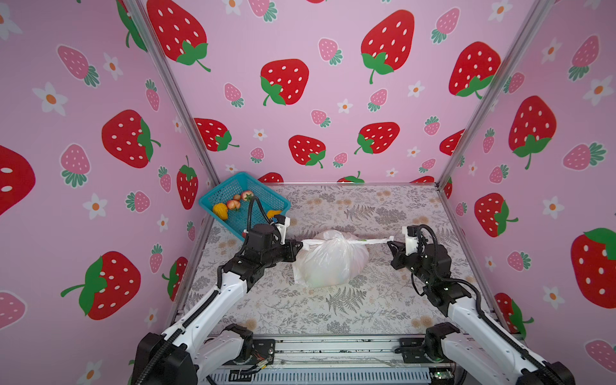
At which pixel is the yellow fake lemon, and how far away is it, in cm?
(221, 209), 106.7 cm
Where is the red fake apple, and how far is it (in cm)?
(235, 205), 109.7 cm
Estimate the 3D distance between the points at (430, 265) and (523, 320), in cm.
45.2
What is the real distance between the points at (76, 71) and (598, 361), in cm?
141.7
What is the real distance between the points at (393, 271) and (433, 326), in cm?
26.3
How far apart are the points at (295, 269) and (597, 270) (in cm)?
81.1
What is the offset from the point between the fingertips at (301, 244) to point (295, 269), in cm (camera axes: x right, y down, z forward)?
-2.3, 9.7, 4.0
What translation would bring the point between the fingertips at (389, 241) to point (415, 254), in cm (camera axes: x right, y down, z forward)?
5.0, 2.5, -10.6
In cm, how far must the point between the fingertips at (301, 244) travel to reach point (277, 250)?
13.1
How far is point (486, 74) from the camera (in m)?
0.87
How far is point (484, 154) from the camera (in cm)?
96.2
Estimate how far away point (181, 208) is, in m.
0.97
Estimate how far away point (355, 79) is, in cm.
88.1
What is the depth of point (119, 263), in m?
0.65
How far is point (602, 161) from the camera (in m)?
0.55
